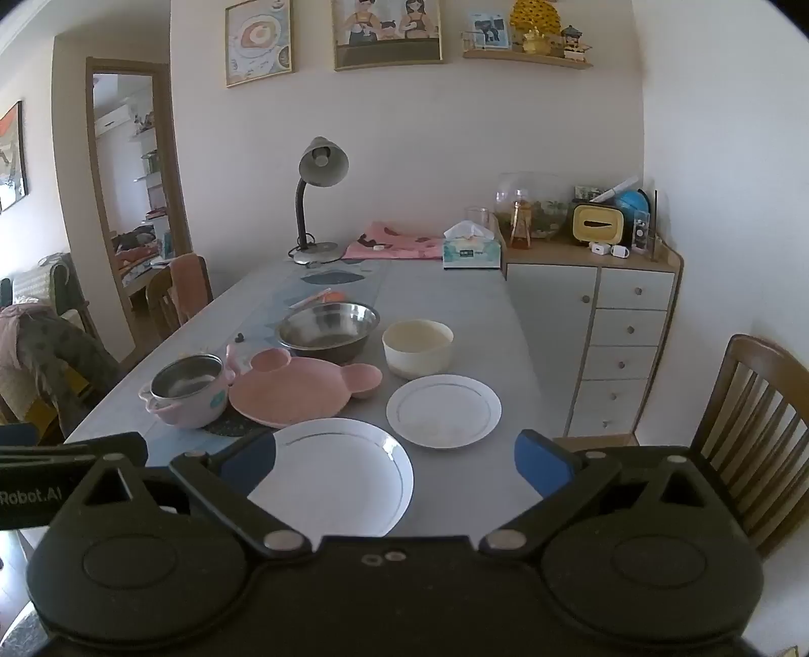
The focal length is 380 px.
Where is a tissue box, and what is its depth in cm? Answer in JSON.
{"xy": [461, 251], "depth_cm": 101.5}
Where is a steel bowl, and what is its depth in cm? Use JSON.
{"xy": [327, 331], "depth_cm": 72.1}
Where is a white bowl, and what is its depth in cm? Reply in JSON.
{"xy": [419, 357], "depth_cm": 55.5}
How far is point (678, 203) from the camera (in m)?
0.914
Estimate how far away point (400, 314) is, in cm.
81.6
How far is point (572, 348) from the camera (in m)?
1.144
